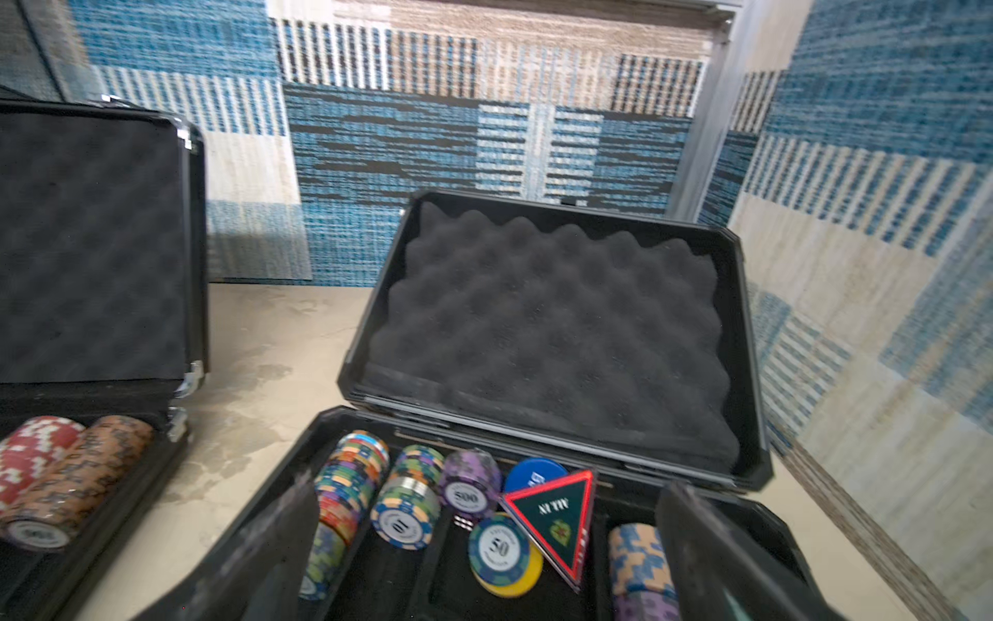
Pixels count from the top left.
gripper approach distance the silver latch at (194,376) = 16.3 centimeters
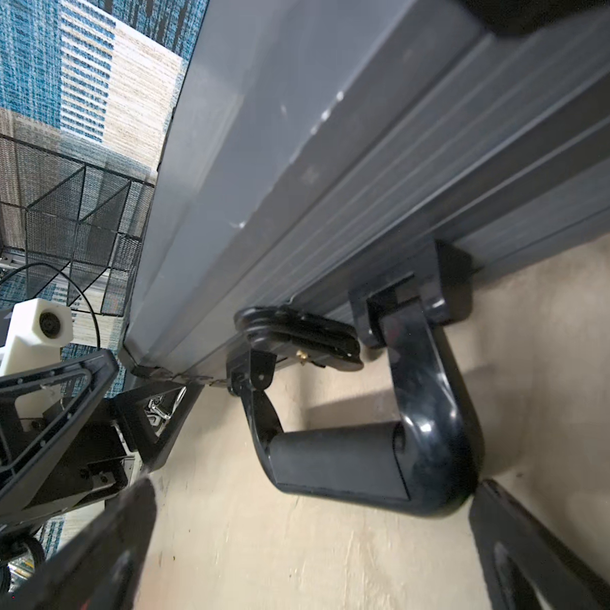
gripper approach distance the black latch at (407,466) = 0.6 centimeters
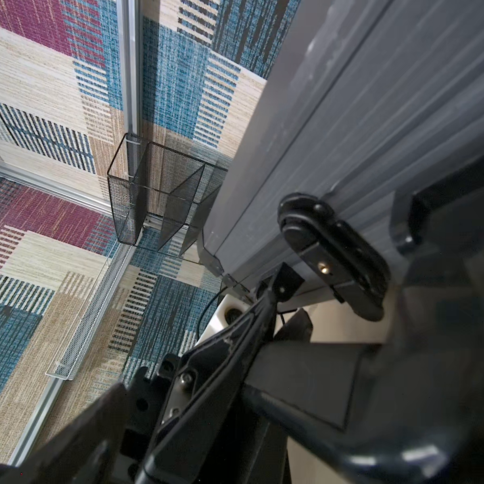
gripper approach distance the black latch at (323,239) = 3.2 centimeters
